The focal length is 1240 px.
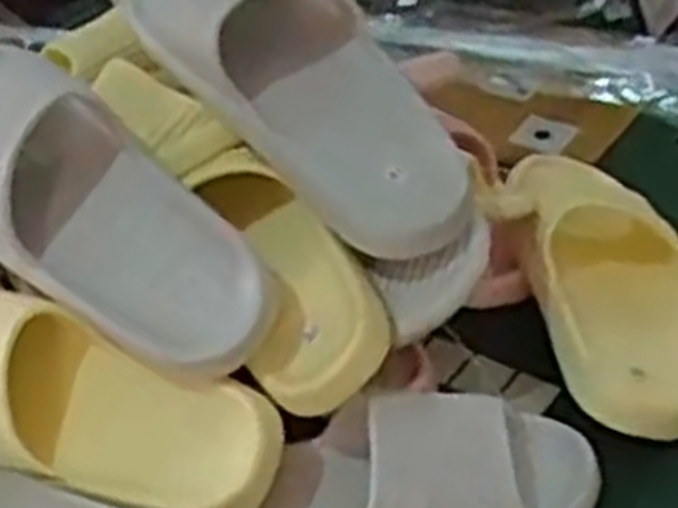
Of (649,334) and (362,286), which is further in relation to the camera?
(649,334)

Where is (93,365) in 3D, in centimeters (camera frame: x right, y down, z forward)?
(-14.2, 6.4, 70.6)

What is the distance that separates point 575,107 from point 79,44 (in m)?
0.398

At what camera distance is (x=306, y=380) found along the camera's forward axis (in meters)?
0.685

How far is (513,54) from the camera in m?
1.112

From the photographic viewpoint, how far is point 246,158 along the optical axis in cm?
75.4

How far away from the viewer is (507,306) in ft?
2.806

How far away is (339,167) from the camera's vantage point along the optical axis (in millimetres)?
718

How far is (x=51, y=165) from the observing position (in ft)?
2.386

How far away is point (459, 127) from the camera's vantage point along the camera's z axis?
926 millimetres

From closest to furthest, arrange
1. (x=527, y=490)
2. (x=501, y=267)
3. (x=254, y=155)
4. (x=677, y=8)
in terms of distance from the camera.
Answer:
(x=527, y=490) < (x=254, y=155) < (x=501, y=267) < (x=677, y=8)

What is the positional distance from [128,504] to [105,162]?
198 mm

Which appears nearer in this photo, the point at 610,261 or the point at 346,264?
the point at 346,264

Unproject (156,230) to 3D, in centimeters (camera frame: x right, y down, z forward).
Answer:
(-10.4, -1.3, 70.1)

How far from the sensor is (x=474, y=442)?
2.277ft

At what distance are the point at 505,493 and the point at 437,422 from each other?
5.4 centimetres

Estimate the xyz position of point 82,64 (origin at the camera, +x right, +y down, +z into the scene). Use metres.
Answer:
(-0.190, -0.141, 0.908)

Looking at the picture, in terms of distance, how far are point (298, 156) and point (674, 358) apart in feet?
0.870

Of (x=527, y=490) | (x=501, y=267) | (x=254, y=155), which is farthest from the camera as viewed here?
(x=501, y=267)

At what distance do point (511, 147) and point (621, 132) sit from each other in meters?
0.084

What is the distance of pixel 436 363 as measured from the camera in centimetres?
80.5

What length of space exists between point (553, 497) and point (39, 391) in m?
0.297

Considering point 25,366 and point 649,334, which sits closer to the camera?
point 25,366
